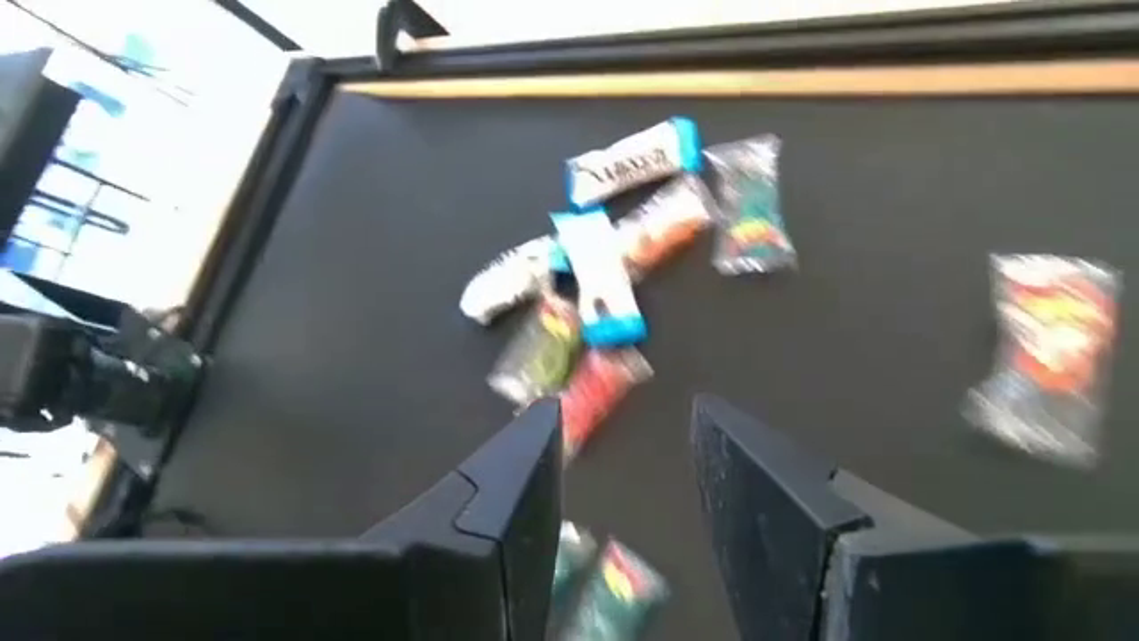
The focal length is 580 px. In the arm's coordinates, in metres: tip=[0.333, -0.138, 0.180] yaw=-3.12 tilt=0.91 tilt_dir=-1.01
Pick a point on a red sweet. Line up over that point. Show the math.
Red sweet: at (1043, 348)
Where the gripper would land: (835, 493)
Offset right in the image ≈ 0.086 m
Offset up in the image ≈ 0.050 m
Image right, in the arm's axes = (cos(yaw), sin(yaw)) = (cos(-3.12), sin(-3.12)) = (-1.000, -0.022)
Image up, in the arm's axes = (-sin(yaw), cos(yaw)) = (0.022, -1.000)
Move = offset right × image right + offset up × image up = 0.086 × (-1.000, -0.022) + 0.050 × (0.022, -1.000) = (-0.085, -0.052) m
Target = tip + move = (0.333, -0.138) + (-0.085, -0.052) = (0.248, -0.190) m
Length of the move = √((-0.085)² + (-0.052)²) = 0.100 m
Lined up to begin with (within 0.02 m)? 0.100 ≥ 0.02, so no
